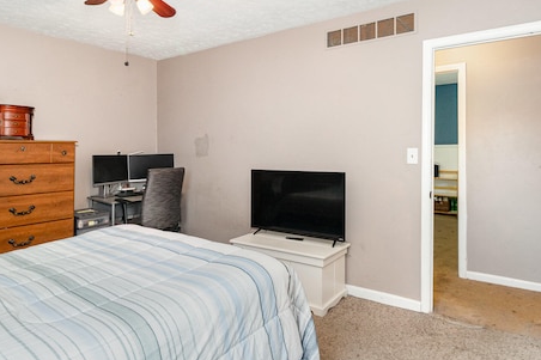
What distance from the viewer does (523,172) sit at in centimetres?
326

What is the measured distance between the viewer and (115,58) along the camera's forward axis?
4210 mm

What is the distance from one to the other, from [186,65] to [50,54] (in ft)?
4.48

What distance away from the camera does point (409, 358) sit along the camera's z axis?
2.23 meters

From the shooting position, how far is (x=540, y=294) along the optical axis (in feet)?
10.3

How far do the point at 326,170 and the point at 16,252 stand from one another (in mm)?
2307

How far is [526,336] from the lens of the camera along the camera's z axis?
246 centimetres

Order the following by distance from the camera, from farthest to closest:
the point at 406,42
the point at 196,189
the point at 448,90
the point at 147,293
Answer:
the point at 448,90, the point at 196,189, the point at 406,42, the point at 147,293

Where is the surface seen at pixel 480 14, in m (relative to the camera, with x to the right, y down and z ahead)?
(1.47, -1.15, 2.52)

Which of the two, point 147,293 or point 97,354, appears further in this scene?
point 147,293

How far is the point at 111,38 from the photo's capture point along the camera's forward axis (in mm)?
3757

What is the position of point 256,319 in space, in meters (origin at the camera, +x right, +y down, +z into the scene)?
(-0.06, 0.58, 1.55)

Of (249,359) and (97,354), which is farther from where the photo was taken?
(249,359)

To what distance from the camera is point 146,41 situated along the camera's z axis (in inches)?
151

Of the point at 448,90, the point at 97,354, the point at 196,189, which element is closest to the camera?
the point at 97,354

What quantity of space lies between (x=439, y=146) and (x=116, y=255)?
6.21m

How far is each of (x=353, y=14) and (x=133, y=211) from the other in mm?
3036

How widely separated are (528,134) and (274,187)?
2.30 m

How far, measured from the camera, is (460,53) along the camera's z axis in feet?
11.7

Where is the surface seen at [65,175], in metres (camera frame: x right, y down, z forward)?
(-1.83, -0.05, 3.31)

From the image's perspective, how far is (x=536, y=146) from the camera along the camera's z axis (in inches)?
125

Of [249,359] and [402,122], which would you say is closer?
[249,359]

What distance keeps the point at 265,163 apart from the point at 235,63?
43.9 inches
